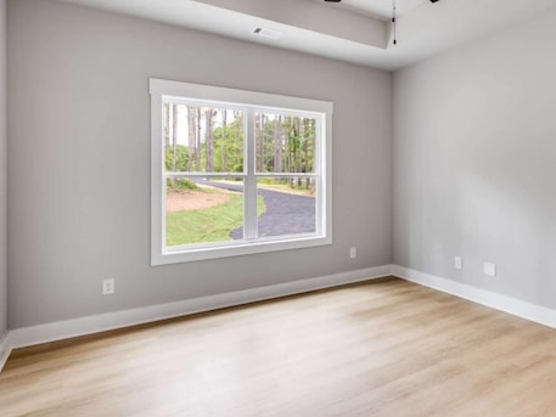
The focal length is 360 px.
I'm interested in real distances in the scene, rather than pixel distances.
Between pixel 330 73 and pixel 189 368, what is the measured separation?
3350mm

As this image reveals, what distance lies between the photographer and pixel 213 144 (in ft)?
12.3

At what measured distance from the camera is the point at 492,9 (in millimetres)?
2773

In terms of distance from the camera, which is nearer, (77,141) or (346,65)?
(77,141)

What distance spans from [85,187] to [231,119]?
148 centimetres

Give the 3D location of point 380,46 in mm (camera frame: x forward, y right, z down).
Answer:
(3687, 1103, -1736)

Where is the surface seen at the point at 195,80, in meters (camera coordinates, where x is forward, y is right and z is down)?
(3.52, -0.77, -1.23)

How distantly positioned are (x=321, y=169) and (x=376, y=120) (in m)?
1.02

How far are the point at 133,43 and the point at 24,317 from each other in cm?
239

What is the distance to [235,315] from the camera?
3.50m

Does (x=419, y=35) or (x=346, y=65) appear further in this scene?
(x=346, y=65)

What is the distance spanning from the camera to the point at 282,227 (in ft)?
13.7

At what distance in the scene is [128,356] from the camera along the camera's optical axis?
280 cm

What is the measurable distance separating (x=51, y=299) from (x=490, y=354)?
11.2 feet

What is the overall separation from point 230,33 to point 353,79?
1610 mm

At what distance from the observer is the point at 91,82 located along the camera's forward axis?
3.16 m

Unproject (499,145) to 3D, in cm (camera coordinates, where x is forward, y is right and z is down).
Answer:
(330, 219, -62)

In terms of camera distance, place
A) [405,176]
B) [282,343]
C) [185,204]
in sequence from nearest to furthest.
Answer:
[282,343] < [185,204] < [405,176]

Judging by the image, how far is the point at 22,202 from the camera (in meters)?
3.02

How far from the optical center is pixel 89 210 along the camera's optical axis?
3220mm

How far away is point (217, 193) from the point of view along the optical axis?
3824 millimetres

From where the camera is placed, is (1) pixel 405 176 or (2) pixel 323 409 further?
(1) pixel 405 176

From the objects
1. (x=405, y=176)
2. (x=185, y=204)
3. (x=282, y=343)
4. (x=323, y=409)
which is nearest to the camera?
(x=323, y=409)
